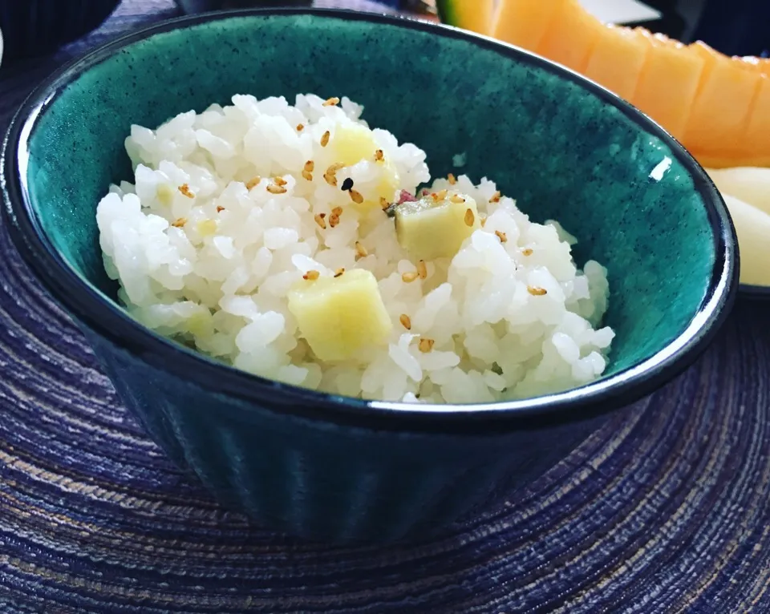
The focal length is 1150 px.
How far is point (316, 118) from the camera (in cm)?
22.6
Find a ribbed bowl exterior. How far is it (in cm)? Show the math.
Pixel: (330, 458)
Endpoints: (125, 402), (538, 474)
Size in the image = √((538 - 125)² + (474 - 402)²) = 419 px
Real size ≈ 6.3 cm
Depth = focal length × real size / size in the image = 1150 × 6.3 / 419 = 17.3 cm
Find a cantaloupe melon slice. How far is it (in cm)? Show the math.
Pixel: (720, 100)
Endpoints: (709, 151), (729, 58)
Size in the image = √((729 - 709)² + (151 - 58)²) = 95 px
Real size ≈ 2.4 cm
Depth = focal length × real size / size in the image = 1150 × 2.4 / 95 = 29.1 cm
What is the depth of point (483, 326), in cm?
19.7
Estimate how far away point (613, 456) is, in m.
0.228
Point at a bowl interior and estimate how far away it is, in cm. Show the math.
Pixel: (421, 109)
Endpoints: (60, 90), (700, 200)
Size in the image = √((700 - 60)² + (200 - 90)²) = 649 px
Real size ≈ 12.5 cm
Depth = focal length × real size / size in the image = 1150 × 12.5 / 649 = 22.1 cm
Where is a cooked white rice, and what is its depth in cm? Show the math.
Pixel: (273, 236)
Endpoints: (112, 187), (605, 344)
Size in the image = √((605 - 112)² + (344 - 187)²) = 517 px
Real size ≈ 9.0 cm
Depth = focal length × real size / size in the image = 1150 × 9.0 / 517 = 20.0 cm
